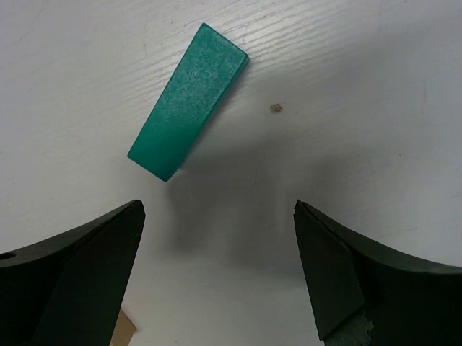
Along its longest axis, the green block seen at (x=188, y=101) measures 7.6 centimeters.
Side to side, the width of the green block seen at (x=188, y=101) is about 2.5 centimeters.
